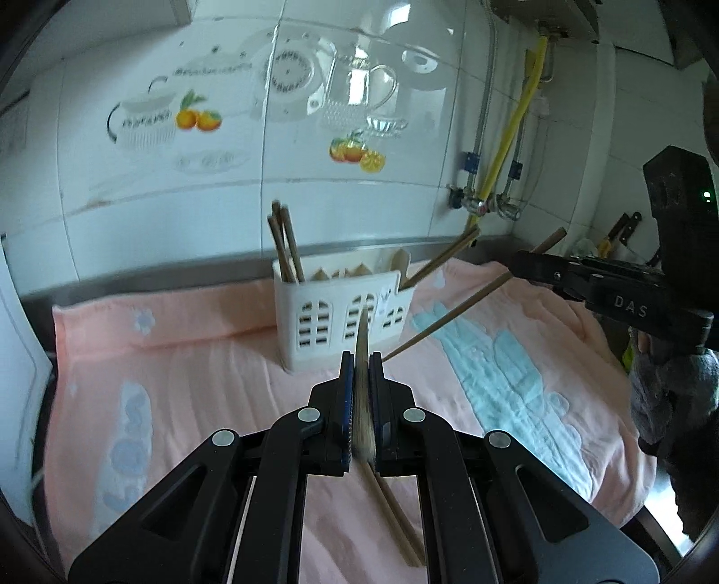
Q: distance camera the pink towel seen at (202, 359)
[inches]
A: 13.5 inches.
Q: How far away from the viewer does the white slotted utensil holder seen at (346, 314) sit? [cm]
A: 34.2 centimetres.
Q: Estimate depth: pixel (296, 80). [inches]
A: 11.5 inches.
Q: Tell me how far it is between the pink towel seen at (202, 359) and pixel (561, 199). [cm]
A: 82.5 centimetres.
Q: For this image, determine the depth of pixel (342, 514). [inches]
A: 8.1 inches.
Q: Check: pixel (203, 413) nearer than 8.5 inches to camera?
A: No.
